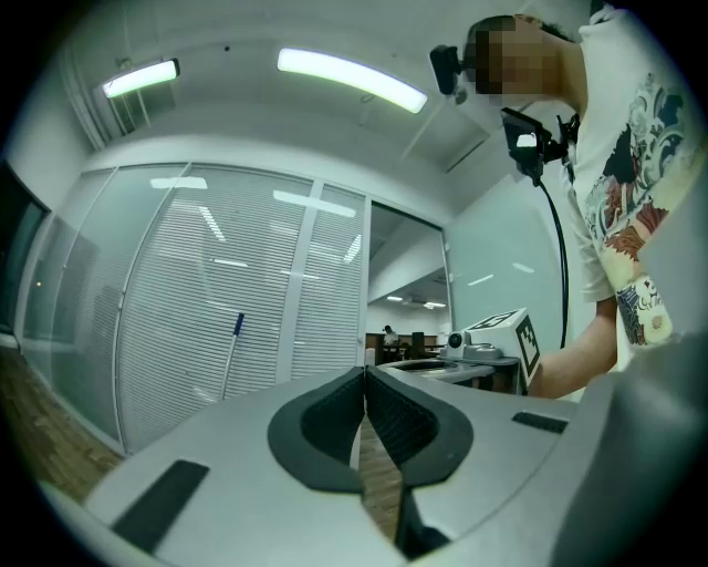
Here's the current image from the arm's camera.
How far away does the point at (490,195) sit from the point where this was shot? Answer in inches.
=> 44.3
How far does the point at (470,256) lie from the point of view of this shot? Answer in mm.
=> 1334
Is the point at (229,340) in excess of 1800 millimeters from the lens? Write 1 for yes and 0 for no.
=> 0
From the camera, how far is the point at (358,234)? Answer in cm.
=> 129.5
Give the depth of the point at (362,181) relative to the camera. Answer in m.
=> 1.454
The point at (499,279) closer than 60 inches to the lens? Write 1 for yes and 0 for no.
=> 1
